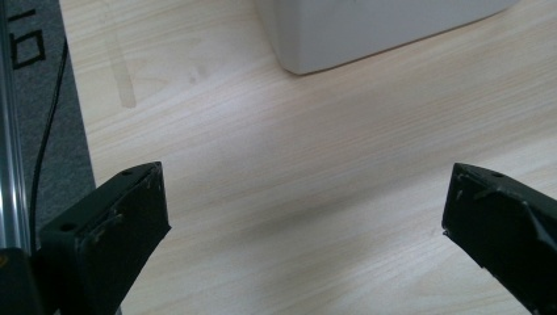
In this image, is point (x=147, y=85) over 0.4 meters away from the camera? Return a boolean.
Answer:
False
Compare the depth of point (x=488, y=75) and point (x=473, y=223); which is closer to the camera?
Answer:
Point (x=473, y=223).
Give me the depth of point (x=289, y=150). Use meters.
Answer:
~0.173 meters.
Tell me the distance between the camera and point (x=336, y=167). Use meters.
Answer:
~0.169 meters.
